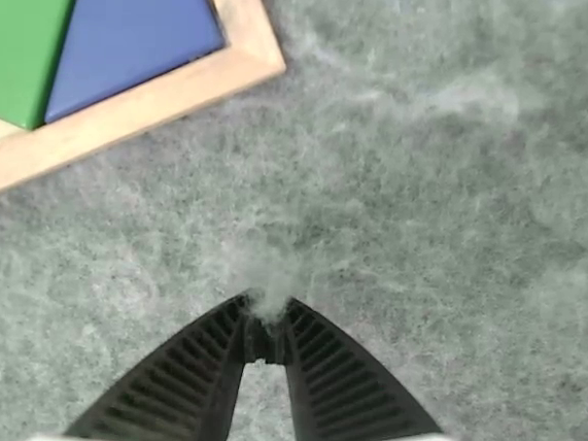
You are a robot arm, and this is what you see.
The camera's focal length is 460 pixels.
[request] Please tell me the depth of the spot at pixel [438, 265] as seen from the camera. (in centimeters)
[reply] It's 13.4 centimeters away.
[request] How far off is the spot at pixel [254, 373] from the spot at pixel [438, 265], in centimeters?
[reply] The distance is about 6.5 centimeters.
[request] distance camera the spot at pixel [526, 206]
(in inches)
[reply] About 5.1 inches from the camera.
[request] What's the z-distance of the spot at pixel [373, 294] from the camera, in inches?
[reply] About 5.4 inches.
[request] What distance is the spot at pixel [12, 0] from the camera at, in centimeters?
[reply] Looks like 11.0 centimeters.
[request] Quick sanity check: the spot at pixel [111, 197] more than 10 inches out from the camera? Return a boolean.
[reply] False
